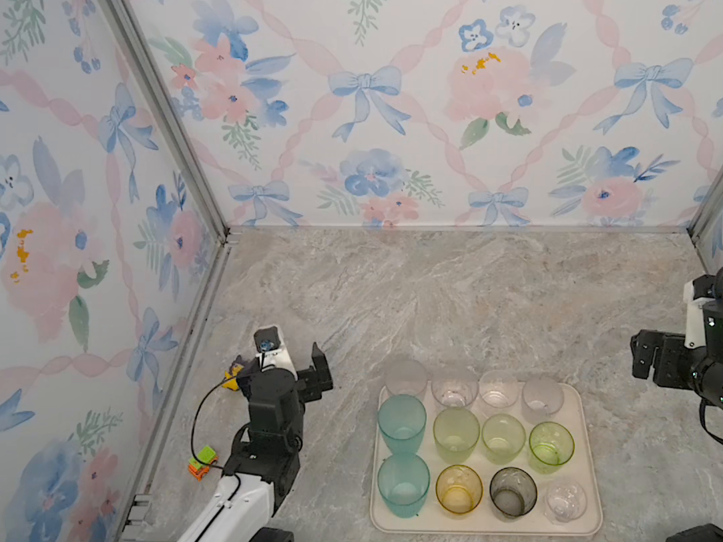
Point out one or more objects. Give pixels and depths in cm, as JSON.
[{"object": "yellow amber cup", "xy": [460, 488], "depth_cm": 84.0}, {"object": "clear smooth cup", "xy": [458, 386], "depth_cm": 90.9}, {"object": "clear textured cup", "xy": [409, 379], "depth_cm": 94.7}, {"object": "clear cup", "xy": [577, 357], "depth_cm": 102.1}]
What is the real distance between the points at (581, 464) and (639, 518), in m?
0.12
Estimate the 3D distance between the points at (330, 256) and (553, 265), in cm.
53.4
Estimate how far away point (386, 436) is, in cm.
79.1
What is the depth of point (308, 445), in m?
0.90
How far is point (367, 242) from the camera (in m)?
1.23
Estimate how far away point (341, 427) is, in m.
0.92
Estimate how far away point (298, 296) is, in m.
1.12
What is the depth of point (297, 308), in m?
1.10
